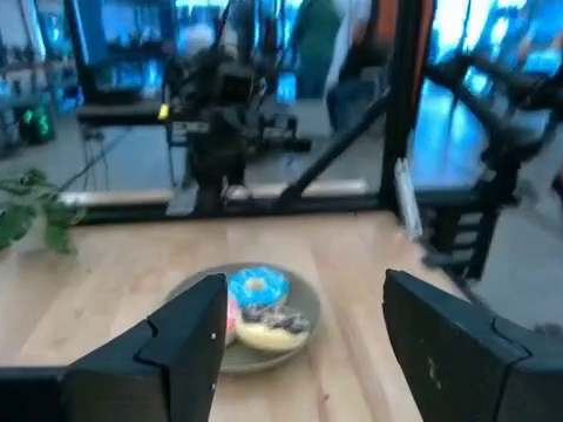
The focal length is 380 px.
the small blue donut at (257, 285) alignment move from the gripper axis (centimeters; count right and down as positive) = [-2, 20]
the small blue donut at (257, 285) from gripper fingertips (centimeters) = 40
